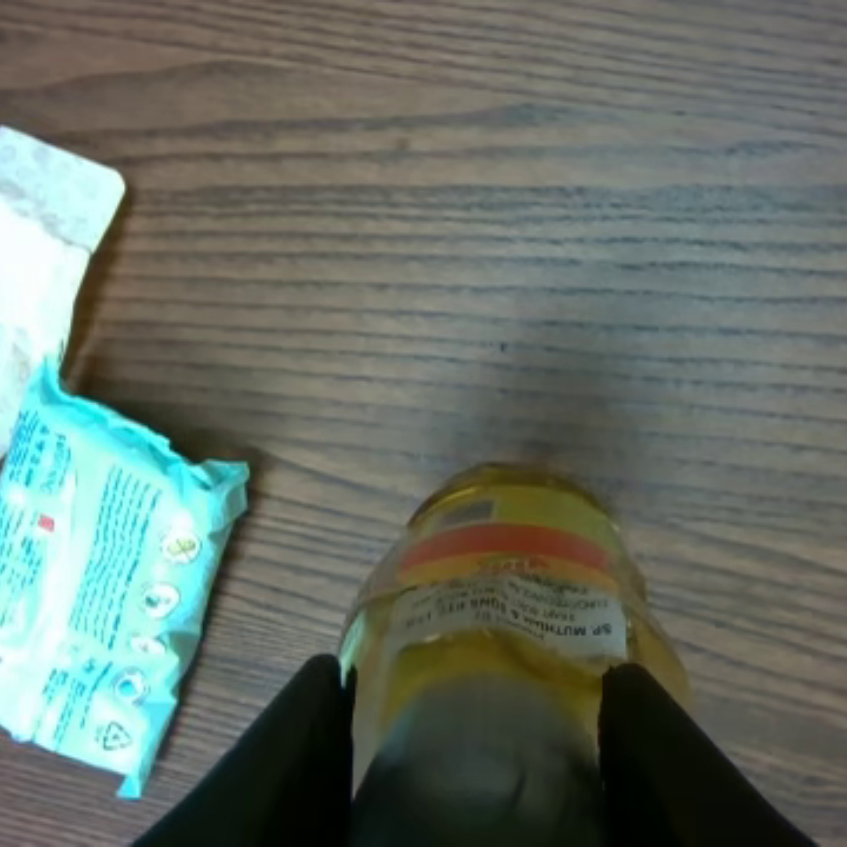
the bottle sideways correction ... 0.5 centimetres to the left.
